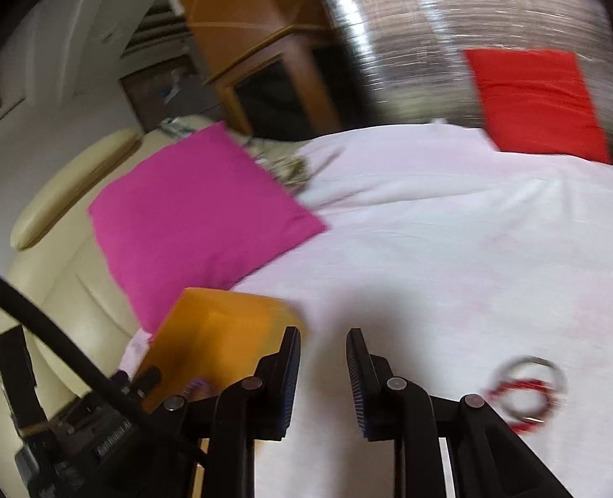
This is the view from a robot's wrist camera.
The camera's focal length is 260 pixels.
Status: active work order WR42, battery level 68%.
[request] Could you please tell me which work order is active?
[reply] The active work order is WR42.
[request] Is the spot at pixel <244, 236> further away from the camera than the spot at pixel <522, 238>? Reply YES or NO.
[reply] YES
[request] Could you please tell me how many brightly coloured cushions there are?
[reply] There are two brightly coloured cushions.
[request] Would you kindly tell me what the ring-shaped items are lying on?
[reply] The ring-shaped items are lying on the white sheet.
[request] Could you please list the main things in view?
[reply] I can see a pink cushion, a red cushion, a white sheet, a yellow-orange container, some ring-shaped items, wooden furniture and a black gripper.
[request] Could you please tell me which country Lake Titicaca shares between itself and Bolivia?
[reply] Lake Titicaca lies on the border between Bolivia and Peru, so the other country is Peru.
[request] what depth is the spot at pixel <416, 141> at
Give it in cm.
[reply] about 45.9 cm
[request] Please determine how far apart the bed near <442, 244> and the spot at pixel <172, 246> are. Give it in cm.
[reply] about 40.0 cm
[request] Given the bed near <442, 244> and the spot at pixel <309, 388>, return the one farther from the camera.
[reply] the bed near <442, 244>
